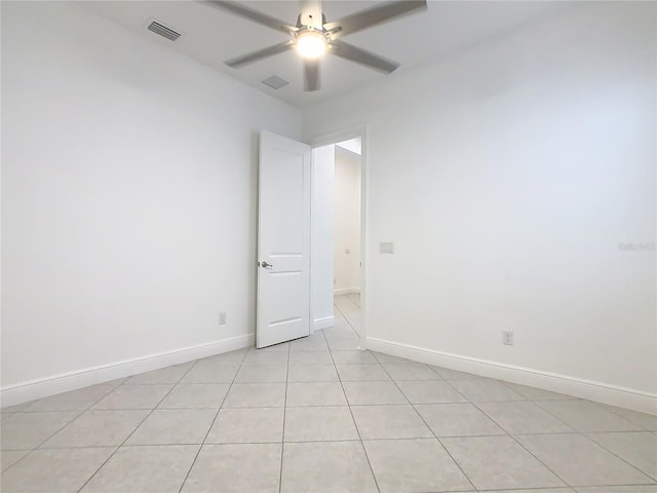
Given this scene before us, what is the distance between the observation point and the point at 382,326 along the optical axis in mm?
3203

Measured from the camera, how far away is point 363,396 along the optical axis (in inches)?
86.5

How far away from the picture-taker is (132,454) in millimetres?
1533

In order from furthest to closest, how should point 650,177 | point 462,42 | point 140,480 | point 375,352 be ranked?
point 375,352, point 462,42, point 650,177, point 140,480

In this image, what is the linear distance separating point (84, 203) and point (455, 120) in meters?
3.10

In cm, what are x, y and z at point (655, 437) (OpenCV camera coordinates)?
(182, 106, 173)

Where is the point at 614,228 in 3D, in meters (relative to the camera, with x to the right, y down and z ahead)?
(1.93, -0.12, 2.09)

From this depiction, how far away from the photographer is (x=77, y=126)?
228 cm

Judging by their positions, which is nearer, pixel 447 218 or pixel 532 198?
pixel 532 198

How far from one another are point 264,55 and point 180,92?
123 centimetres

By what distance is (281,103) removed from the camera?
3.74 metres

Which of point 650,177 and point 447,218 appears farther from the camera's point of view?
point 447,218

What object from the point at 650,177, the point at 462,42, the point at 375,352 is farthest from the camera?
the point at 375,352

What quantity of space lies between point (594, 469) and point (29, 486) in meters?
2.53

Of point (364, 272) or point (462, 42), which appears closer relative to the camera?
point (462, 42)

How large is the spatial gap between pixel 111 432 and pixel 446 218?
9.33ft

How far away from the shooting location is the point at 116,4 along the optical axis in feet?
7.41

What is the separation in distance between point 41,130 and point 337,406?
9.01 feet

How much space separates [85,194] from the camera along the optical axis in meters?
2.30

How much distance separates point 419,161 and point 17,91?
3.08m

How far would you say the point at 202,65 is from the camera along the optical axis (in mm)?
2990

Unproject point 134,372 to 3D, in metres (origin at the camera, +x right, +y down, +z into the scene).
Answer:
(-1.58, 1.03, 2.53)

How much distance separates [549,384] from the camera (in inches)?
90.6
